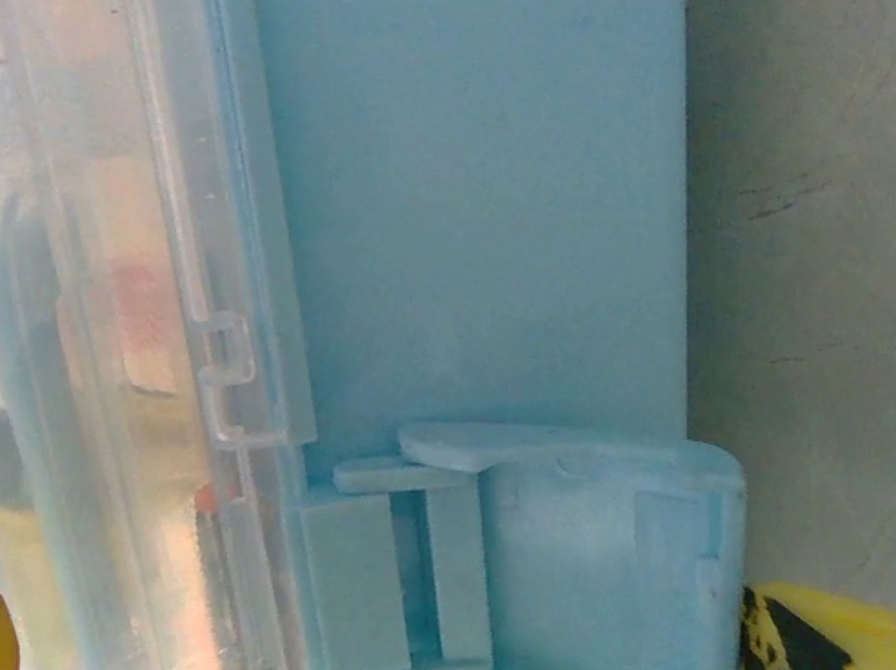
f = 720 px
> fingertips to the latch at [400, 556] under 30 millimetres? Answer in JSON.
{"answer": true}
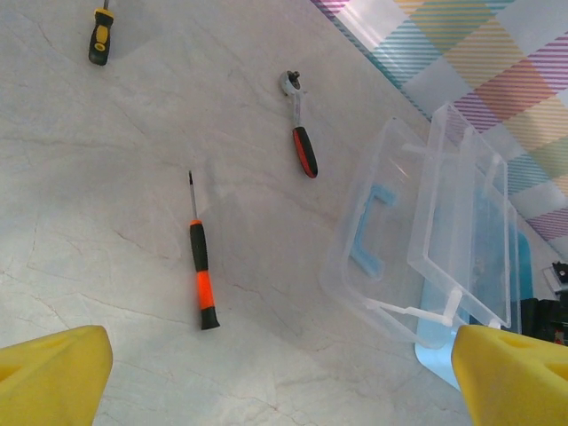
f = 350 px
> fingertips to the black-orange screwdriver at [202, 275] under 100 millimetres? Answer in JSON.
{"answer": false}
